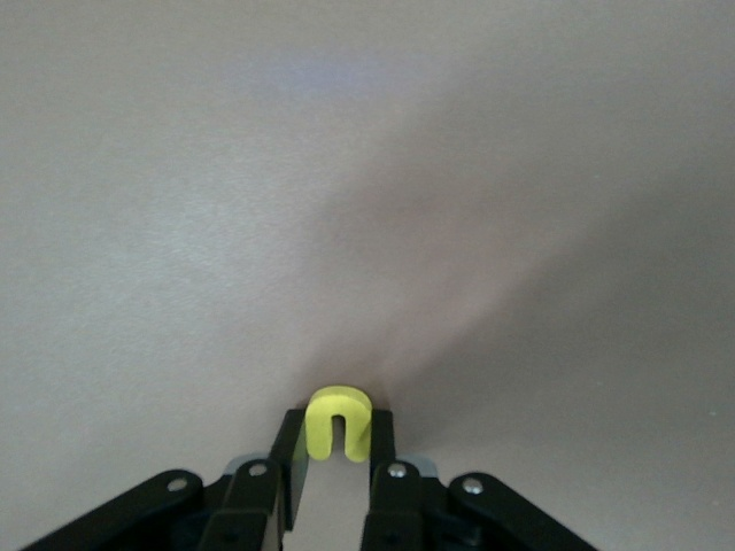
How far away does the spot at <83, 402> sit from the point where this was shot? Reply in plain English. Estimated at 167 millimeters.
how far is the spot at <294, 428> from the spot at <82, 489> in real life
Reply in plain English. Somewhere around 99 millimeters.
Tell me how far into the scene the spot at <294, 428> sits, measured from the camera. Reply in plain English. Close to 145 millimeters.
